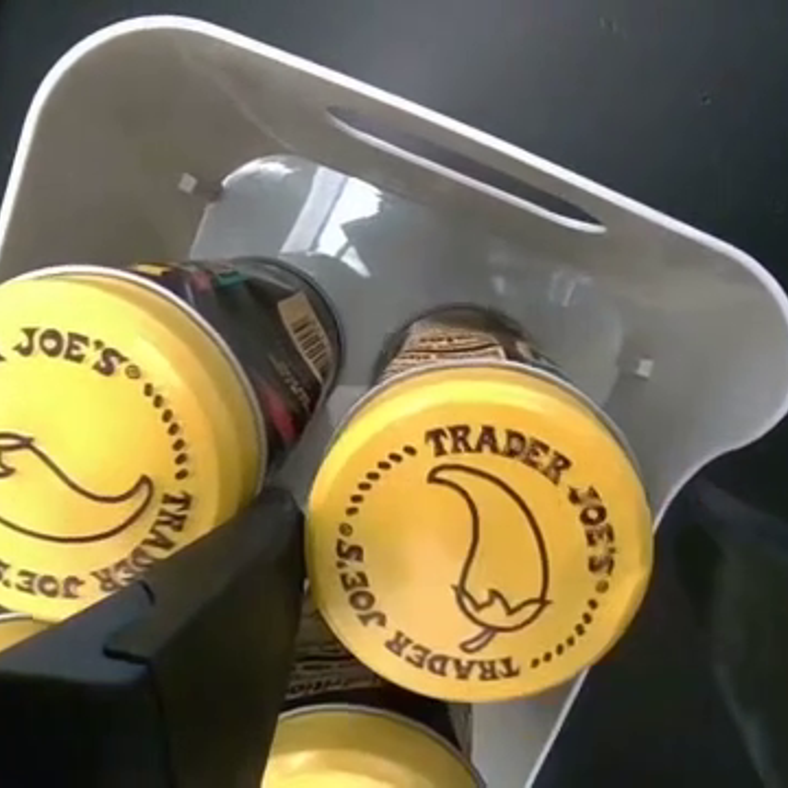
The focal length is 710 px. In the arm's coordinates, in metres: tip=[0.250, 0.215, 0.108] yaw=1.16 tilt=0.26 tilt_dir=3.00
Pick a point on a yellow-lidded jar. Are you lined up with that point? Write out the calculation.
Yellow-lidded jar: pixel (476, 524)
Spot straight below the gripper: (489, 527)
Gap right in the picture ≈ -0.002 m
Gap up in the picture ≈ 0.006 m
Picture right, in the arm's axes = (cos(yaw), sin(yaw)) = (cos(1.16), sin(1.16)) = (0.399, 0.917)
Picture up, in the arm's axes = (-sin(yaw), cos(yaw)) = (-0.917, 0.399)
Move = gap right · picture right + gap up · picture up = -0.002 · (0.399, 0.917) + 0.006 · (-0.917, 0.399) = (-0.006, 0.001) m
Target = tip + move = (0.250, 0.215) + (-0.006, 0.001) = (0.244, 0.216) m
Distance to move = √((-0.006)² + 0.001²) = 0.006 m
Lined up (within 0.02 m)? 0.006 < 0.02, so yes
